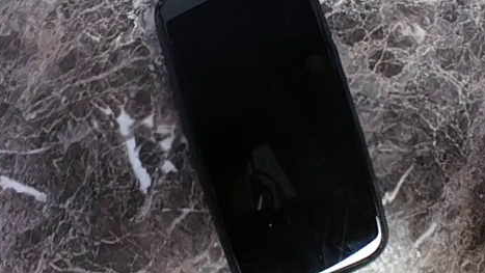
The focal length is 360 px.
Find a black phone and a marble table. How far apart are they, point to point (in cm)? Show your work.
Black phone: at (266, 128), depth: about 15.5 cm
Marble table: at (58, 75), depth: about 15.7 cm
Offset in the image plane: about 10.7 cm
Depth offset = 15.7 - 15.5 = 0.2 cm
Total distance = sqrt(offset in the image plane^2 + depth offset^2) = sqrt(10.7^2 + 0.2^2) = 10.7 cm
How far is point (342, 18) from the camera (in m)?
0.17
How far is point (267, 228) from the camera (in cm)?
15.1
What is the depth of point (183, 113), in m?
0.15
